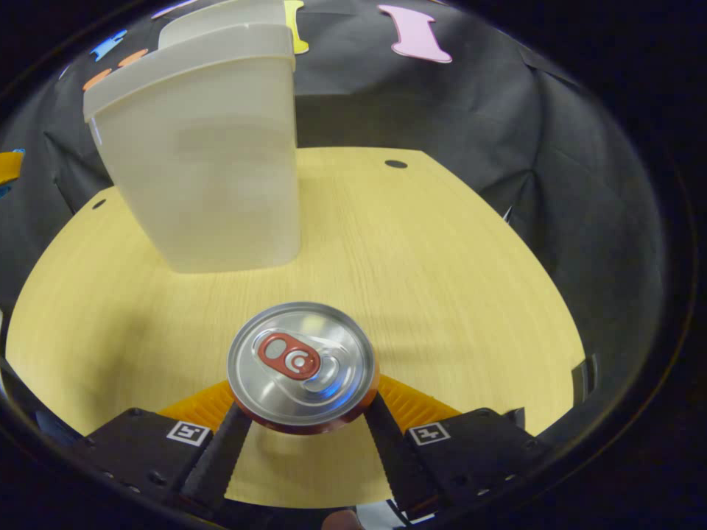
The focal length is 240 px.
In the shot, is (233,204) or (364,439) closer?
(364,439)

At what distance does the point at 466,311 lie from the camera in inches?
9.14

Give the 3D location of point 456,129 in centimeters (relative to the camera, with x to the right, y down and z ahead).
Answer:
(32.2, -44.0, 52.3)

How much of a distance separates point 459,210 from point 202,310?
41.6 cm

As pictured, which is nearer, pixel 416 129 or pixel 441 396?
pixel 441 396

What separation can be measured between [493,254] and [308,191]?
1.036 feet

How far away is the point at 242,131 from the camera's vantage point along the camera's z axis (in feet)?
0.433

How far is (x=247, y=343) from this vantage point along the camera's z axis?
0.292 feet

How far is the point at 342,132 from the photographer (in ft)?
1.769

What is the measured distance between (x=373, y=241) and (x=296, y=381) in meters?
0.238

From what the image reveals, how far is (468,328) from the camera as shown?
0.217 metres

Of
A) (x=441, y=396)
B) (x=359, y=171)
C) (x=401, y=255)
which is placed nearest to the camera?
(x=441, y=396)

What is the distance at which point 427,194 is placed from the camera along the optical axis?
1.327 feet

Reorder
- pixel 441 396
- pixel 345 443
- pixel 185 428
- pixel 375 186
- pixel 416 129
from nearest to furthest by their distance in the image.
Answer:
pixel 185 428 < pixel 345 443 < pixel 441 396 < pixel 375 186 < pixel 416 129

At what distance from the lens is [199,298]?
8.33 inches

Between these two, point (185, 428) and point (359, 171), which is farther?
point (359, 171)

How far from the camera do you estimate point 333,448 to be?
127mm

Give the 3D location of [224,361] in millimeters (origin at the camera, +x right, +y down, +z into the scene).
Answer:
(-111, 98, 169)

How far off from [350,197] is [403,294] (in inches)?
8.31

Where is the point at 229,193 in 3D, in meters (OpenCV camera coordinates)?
(-0.103, -0.072, 0.172)

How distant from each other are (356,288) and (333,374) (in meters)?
0.158

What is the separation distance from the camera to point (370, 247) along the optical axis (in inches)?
11.38

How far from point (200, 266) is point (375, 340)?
0.701 feet
